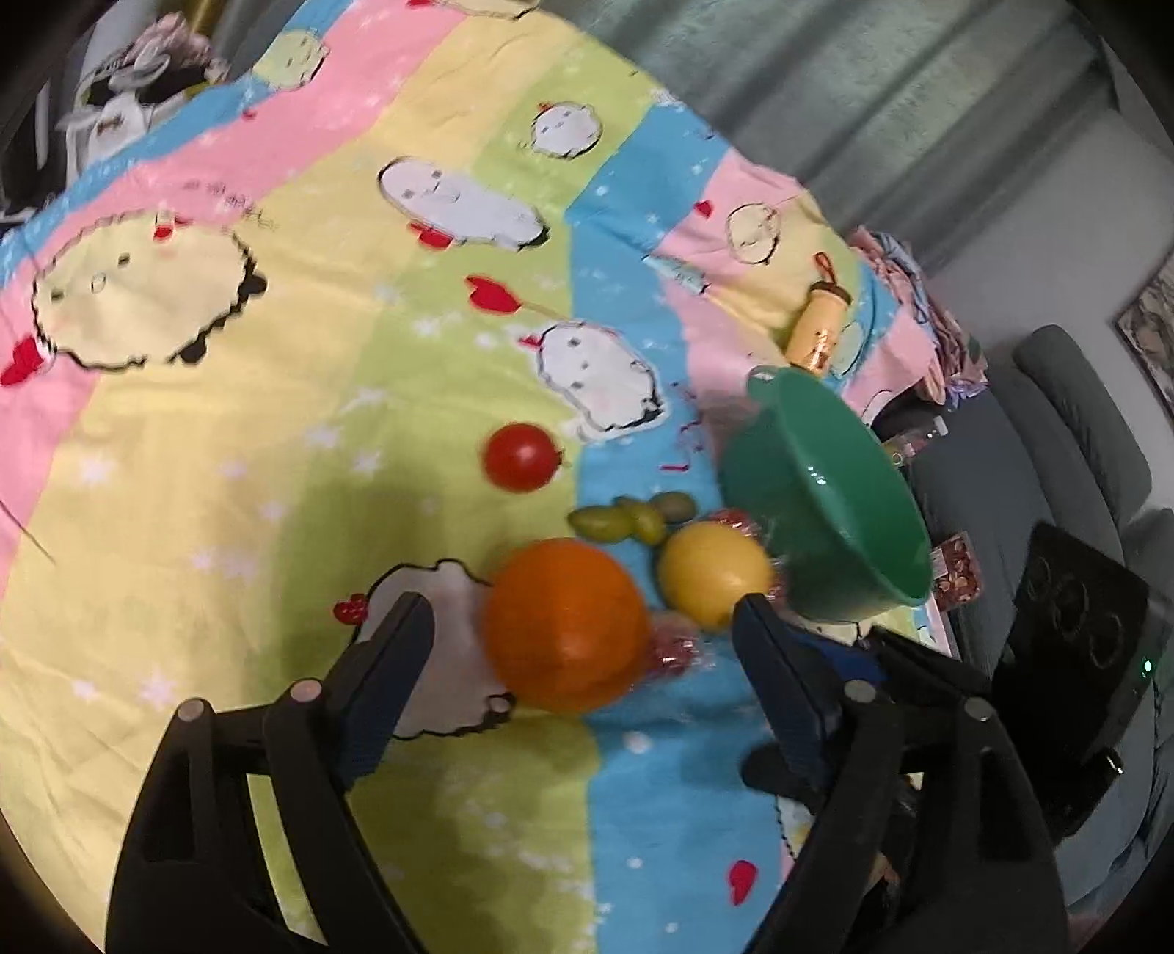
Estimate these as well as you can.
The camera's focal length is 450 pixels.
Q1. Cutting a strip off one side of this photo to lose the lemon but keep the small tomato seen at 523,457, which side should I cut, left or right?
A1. Right.

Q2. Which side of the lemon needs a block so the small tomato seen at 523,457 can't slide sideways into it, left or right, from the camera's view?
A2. Left.

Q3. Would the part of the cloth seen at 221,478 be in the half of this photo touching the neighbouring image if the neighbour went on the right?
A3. No.

